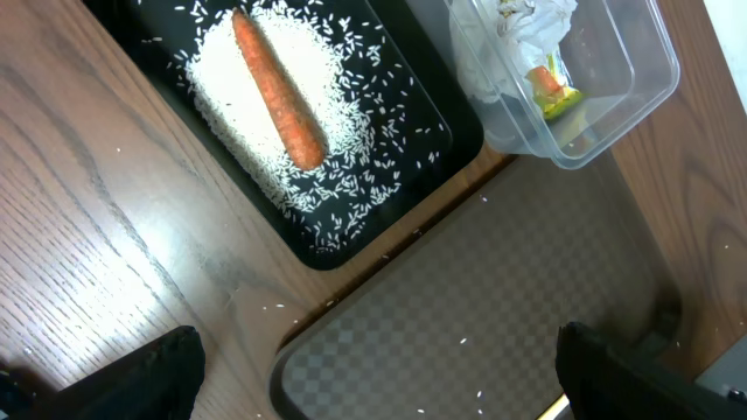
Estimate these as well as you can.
Q1. How far does the carrot located at (299,132) sit from the gripper fingertips (centimeters)? Leave out the unit.
A1. 22.4

